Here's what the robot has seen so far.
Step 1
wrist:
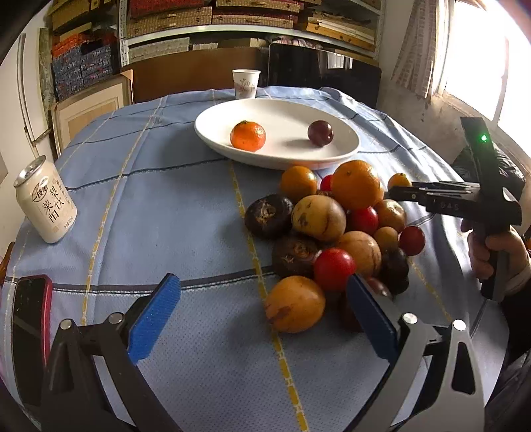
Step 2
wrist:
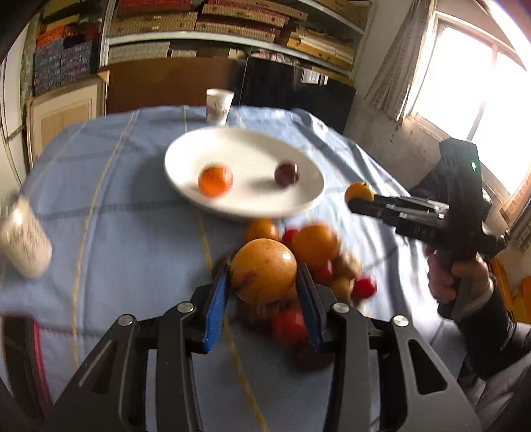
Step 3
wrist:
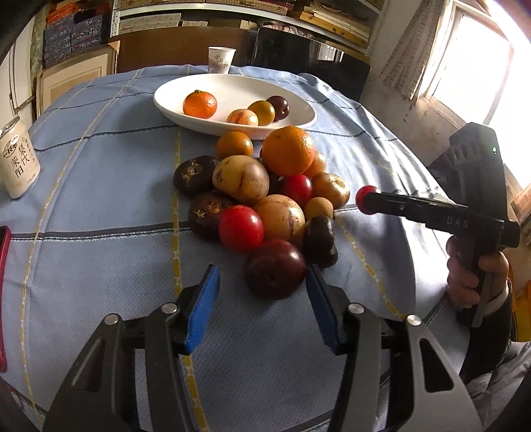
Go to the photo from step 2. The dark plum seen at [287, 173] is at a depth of 0.31 m.
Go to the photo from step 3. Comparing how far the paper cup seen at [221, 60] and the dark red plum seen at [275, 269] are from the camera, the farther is the paper cup.
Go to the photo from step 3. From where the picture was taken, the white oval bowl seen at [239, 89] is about 0.35 m away.
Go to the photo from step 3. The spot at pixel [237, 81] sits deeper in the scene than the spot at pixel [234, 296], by 0.22 m.
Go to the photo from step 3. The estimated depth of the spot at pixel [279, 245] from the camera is 0.12 m.
